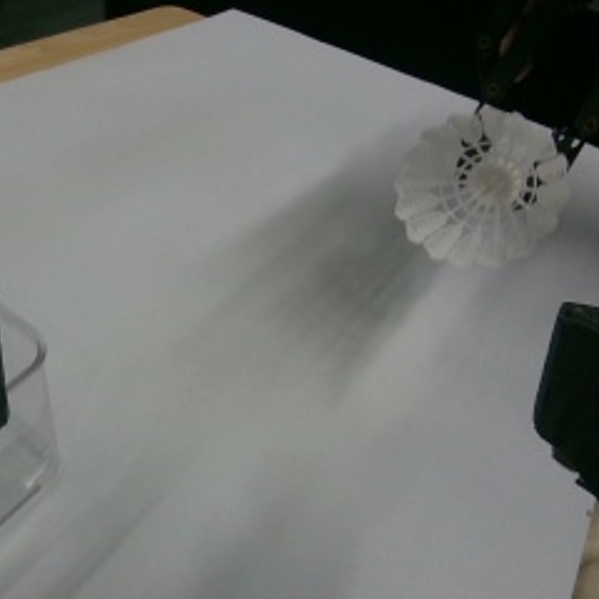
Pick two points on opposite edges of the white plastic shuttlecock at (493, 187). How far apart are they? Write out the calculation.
Actual span ≈ 7.4 cm
Endpoints: (395, 187), (567, 187)
Span in the image = 567 − 395 = 172 px
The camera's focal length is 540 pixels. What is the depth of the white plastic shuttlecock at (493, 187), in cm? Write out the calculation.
Depth = focal length × actual span ÷ span in the image = 540 × 7.4 ÷ 172 = 23.2 cm
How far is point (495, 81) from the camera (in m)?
0.259
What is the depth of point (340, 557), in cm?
21.6
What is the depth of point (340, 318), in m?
0.312
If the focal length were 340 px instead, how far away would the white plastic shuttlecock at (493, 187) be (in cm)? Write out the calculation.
Depth = focal length × actual span ÷ span in the image = 340 × 7.4 ÷ 172 = 14.6 cm
